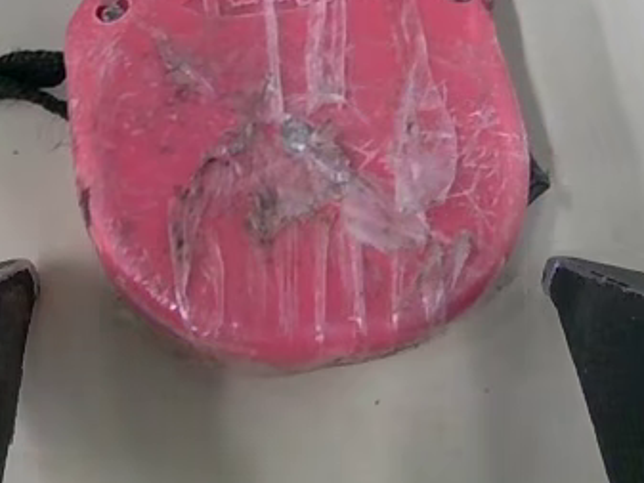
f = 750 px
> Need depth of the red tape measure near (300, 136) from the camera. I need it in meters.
Maybe 0.091 m.
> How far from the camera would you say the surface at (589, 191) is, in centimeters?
Its depth is about 11.4 cm.
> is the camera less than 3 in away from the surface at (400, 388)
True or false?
false
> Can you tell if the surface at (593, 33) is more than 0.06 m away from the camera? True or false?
true
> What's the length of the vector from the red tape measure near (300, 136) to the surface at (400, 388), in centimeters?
Close to 3.7 cm.
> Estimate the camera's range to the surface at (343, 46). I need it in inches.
The depth is 3.8 in.
